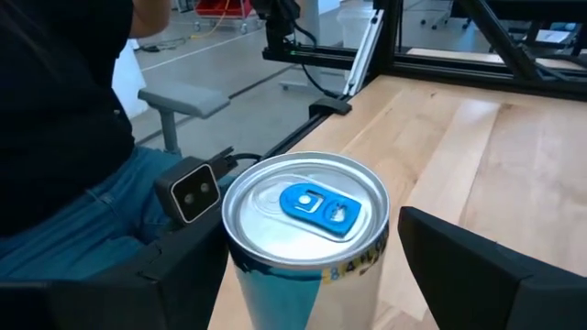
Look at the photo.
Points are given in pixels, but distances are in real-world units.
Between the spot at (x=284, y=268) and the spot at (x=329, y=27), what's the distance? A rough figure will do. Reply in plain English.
Around 138 inches.
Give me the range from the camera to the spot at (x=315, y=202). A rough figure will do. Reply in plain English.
Approximately 4 inches.
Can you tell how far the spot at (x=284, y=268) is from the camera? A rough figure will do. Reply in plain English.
It's roughly 3 inches from the lens.
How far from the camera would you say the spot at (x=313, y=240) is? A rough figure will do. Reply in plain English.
About 3 inches from the camera.
